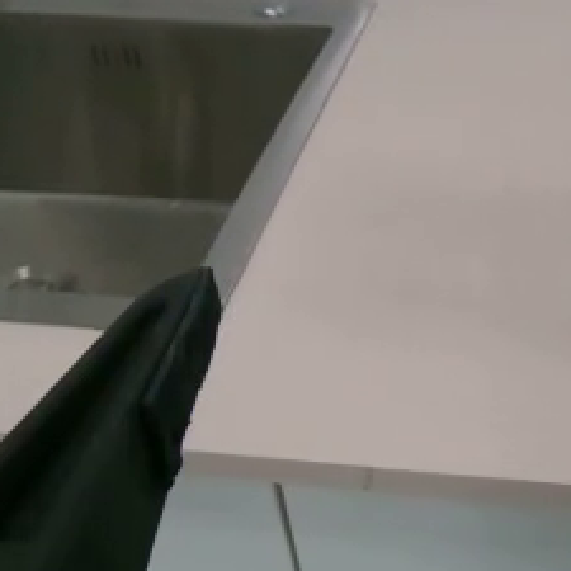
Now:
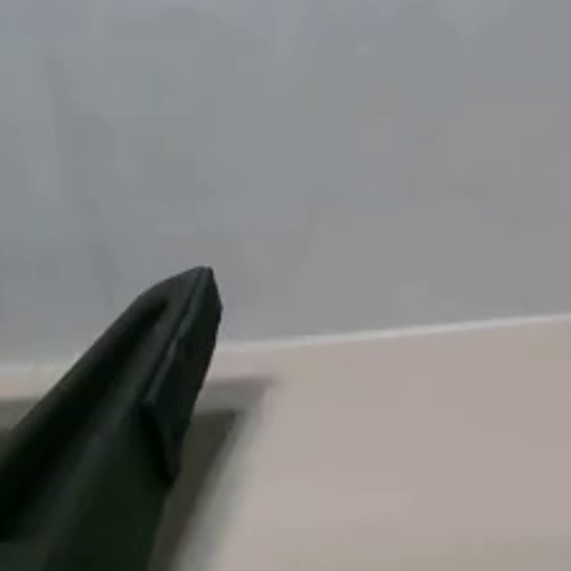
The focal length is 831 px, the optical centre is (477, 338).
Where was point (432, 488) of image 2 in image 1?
[538, 138]
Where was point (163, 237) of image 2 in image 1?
out of view
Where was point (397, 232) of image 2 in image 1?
out of view
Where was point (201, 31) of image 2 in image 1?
out of view
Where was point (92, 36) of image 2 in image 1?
out of view
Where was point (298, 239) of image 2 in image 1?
out of view
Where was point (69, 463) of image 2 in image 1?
on the gripper
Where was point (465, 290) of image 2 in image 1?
out of view
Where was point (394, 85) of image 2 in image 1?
out of view
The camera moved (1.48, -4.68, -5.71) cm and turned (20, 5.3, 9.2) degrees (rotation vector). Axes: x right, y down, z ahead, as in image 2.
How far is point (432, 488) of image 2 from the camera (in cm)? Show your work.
Match in image 1: (538, 138)
Lens distortion: small
Without the rotation = (538, 138) rotated by (-20, -5.3, -9.2) degrees = (451, 430)
Shift in y = 430 - 488 = -58 px
Pixels from centre = 430 - 338 = 92 px
Depth = (focal length * move down - pixels from centre * move ahead) / shift = (831 * (-4.68) - 92 * (-5.71)) / (-58) = (-3889.08 - (-525.32)) / (-58) = -3363.76 / (-58) = 58.0 cm
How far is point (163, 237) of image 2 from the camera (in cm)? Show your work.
Match in image 1: out of view, so can't triangulate
Depth by eye: about 80.8 cm
